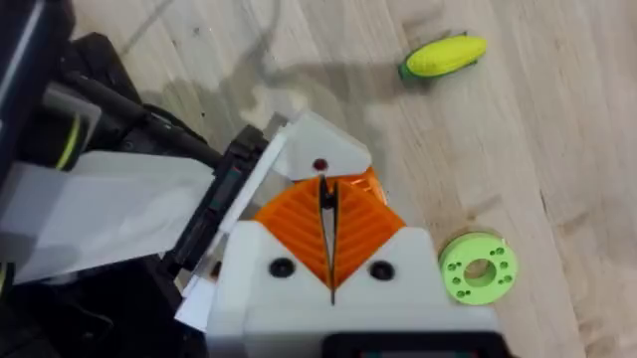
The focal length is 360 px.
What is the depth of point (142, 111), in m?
0.227
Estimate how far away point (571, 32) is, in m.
0.386
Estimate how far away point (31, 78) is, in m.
0.092
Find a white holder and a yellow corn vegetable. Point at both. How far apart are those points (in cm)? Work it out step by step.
White holder: at (318, 154), depth ≈ 22.0 cm
Yellow corn vegetable: at (444, 55), depth ≈ 35.9 cm
Gap in the image plane ≈ 16.2 cm
Depth gap = 35.9 - 22.0 = 13.9 cm
Total distance = √(gap in the image plane² + depth gap²) = √(16.2² + 13.9²) = 21.3 cm
